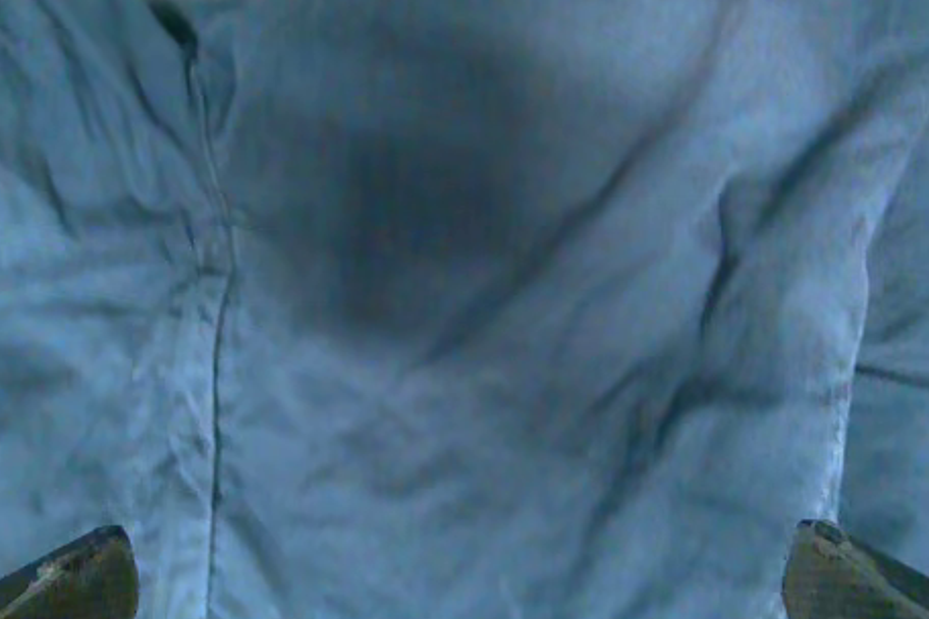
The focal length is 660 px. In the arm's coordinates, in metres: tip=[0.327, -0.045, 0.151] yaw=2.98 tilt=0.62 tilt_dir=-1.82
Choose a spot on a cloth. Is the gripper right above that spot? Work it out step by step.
Cloth: pixel (481, 341)
Spot straight below the gripper: (431, 509)
Gap right in the picture ≈ 0.019 m
Gap up in the picture ≈ 0.066 m
Picture right, in the arm's axes = (cos(yaw), sin(yaw)) = (cos(2.98), sin(2.98)) = (-0.987, 0.161)
Picture up, in the arm's axes = (-sin(yaw), cos(yaw)) = (-0.161, -0.987)
Move = gap right × picture right + gap up × picture up = 0.019 × (-0.987, 0.161) + 0.066 × (-0.161, -0.987) = (-0.029, -0.062) m
Goal = tip + move = (0.327, -0.045) + (-0.029, -0.062) = (0.298, -0.107) m
Distance to move = √((-0.029)² + (-0.062)²) = 0.068 m
Lined up (within 0.02 m)? 0.068 ≥ 0.02, so no
